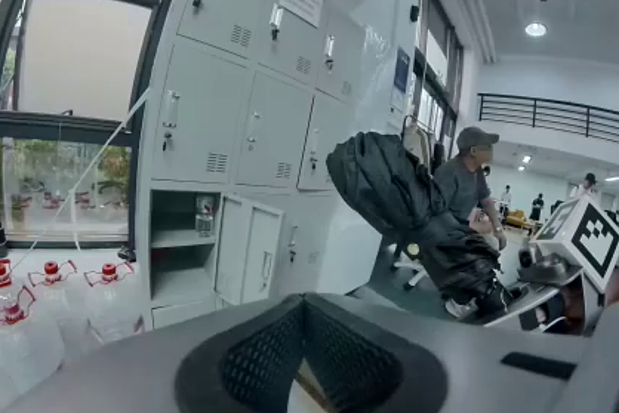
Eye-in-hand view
At full length, the locker @ (279, 110) measures close to 43 centimetres.
Measured point to point, the locker @ (279, 110) and the bottle @ (113, 320) are 121 centimetres apart.
